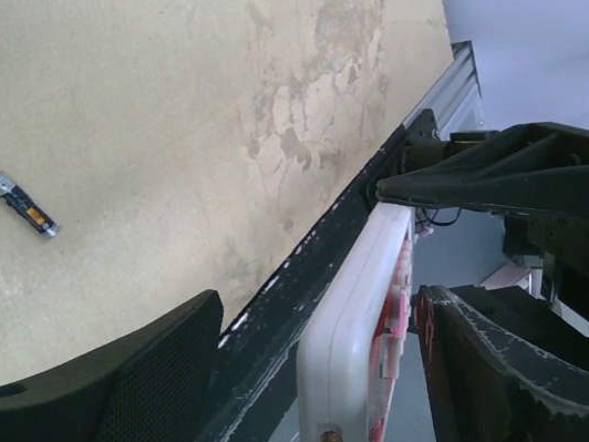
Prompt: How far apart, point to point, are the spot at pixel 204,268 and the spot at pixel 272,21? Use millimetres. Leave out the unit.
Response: 218

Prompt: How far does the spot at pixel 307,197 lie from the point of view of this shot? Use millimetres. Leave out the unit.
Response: 462

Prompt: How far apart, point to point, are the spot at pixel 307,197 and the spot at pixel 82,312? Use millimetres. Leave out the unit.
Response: 225

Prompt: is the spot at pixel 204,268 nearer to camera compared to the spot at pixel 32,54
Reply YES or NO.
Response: NO

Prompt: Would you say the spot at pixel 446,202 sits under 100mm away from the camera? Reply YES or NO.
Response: NO

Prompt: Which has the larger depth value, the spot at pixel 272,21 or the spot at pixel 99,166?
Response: spot at pixel 272,21

